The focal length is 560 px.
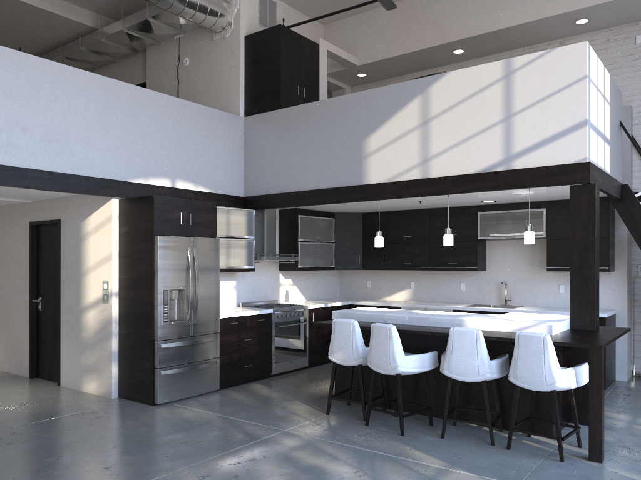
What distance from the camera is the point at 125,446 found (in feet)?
14.6

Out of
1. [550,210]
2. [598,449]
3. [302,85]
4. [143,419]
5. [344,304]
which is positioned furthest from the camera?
[344,304]

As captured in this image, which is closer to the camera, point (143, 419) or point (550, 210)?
point (143, 419)

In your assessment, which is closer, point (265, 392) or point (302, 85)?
point (265, 392)

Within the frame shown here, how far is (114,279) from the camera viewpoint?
6.06m

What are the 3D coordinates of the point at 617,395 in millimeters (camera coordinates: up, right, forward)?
(-1629, 3292, 6151)

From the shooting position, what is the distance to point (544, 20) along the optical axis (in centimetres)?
722

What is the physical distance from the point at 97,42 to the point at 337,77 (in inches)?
153

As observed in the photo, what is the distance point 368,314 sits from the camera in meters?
5.74

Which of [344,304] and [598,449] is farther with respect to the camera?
[344,304]

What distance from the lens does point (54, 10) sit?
8.26m

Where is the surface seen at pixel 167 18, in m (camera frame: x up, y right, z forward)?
(3.26, -2.17, 7.85)

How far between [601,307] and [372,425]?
3818mm

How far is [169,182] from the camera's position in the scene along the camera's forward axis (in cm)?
666

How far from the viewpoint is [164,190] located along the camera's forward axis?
6569 millimetres

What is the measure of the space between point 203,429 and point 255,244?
10.6ft

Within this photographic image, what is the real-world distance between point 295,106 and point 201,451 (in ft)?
14.6

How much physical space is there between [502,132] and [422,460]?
325 cm

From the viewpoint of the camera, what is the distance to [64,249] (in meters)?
6.66

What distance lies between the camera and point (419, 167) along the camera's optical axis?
6.06 m

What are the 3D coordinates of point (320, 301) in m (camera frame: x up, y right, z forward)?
(-0.82, 0.00, 8.54)

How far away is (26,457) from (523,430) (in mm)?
3794

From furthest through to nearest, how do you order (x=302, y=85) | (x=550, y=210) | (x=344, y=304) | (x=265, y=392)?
(x=344, y=304) → (x=302, y=85) → (x=550, y=210) → (x=265, y=392)
